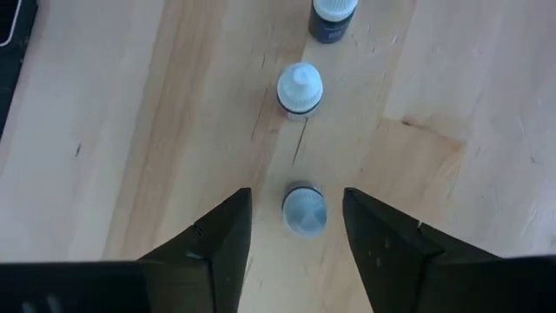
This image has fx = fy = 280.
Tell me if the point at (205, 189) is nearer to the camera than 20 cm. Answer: yep
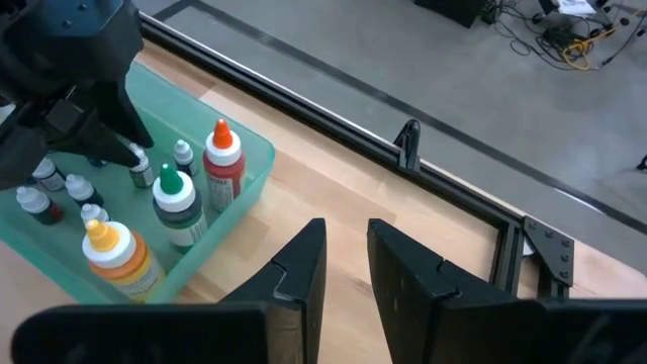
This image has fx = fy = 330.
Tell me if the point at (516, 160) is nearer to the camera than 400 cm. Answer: yep
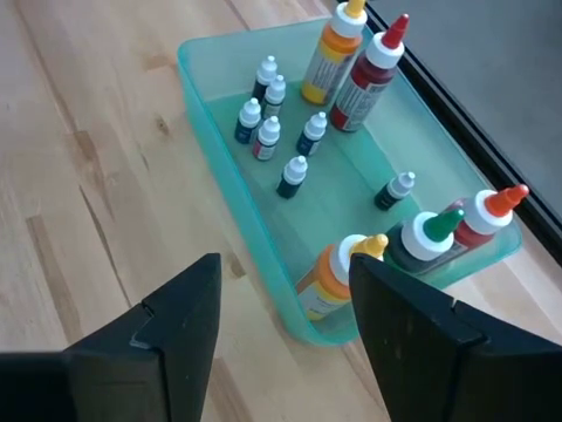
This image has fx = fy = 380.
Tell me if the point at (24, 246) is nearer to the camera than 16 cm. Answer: nope
